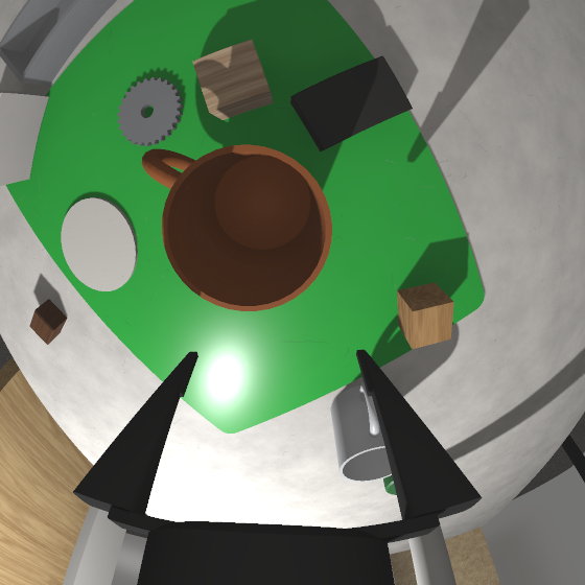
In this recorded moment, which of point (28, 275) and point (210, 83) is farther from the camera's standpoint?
point (28, 275)

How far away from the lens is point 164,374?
290 millimetres

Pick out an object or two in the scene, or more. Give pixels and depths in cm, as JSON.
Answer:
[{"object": "block", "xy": [48, 321], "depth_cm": 23.4}, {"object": "cube", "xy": [424, 314], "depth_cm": 21.5}, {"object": "box", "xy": [350, 102], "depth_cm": 15.8}, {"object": "gear", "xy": [161, 114], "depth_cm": 17.3}, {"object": "mug", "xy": [242, 225], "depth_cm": 21.7}, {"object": "coaster", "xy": [99, 243], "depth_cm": 21.9}]

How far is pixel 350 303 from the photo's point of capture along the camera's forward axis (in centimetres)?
25.3

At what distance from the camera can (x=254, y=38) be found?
155mm

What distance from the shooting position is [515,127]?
179 mm

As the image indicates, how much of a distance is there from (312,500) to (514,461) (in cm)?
47.8

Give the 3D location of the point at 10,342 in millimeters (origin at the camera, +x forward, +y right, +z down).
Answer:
(281, -421, 74)

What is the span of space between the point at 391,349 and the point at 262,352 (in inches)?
5.07

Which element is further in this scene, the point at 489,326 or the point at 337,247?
the point at 489,326

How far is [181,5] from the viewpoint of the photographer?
13.5 cm

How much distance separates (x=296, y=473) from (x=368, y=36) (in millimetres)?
534

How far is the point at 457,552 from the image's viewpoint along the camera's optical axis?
38.16 inches

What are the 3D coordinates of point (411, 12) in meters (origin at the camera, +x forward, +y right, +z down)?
(0.140, 0.096, -0.228)

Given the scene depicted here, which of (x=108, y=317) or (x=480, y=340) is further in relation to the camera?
(x=480, y=340)

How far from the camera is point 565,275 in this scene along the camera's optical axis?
0.244m

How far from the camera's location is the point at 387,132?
0.619 ft

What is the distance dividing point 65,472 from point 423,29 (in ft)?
5.337
